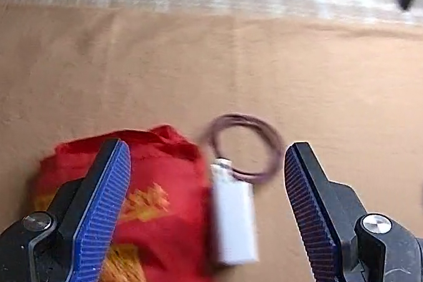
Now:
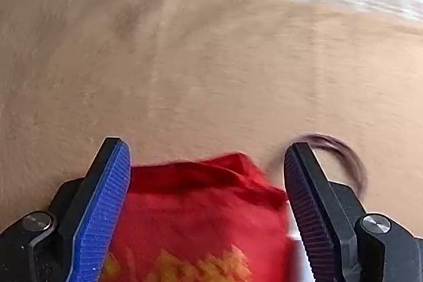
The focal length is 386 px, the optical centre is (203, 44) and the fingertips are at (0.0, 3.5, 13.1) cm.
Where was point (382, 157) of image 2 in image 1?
[302, 132]
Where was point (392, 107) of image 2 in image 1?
[308, 91]
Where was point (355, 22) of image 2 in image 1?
[270, 25]
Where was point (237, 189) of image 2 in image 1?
[157, 144]
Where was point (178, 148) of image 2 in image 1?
[125, 129]
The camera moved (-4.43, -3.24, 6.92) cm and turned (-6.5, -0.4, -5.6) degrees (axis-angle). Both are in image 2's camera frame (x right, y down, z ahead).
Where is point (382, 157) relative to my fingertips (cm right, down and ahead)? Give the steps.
In image 1: (302, 132)
Lens distortion: too large to triangulate
Depth by eye ≈ 22.3 cm
Right of the camera ≈ 11.6 cm
Down from the camera ≈ 7.3 cm
Offset = (right, down, depth) − fingertips = (11.6, 7.3, 22.3) − (0.0, 3.5, 13.1) = (11.6, 3.8, 9.2) cm
If I closed now, would that point be between the fingertips? no
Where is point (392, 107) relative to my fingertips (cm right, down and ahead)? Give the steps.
In image 1: (308, 91)
Lens distortion: too large to triangulate
Depth by eye ≈ 24.0 cm
Right of the camera ≈ 13.0 cm
Down from the camera ≈ 4.3 cm
Offset = (right, down, depth) − fingertips = (13.0, 4.3, 24.0) − (0.0, 3.5, 13.1) = (13.0, 0.8, 10.9) cm
If I closed now, would that point be between the fingertips? no
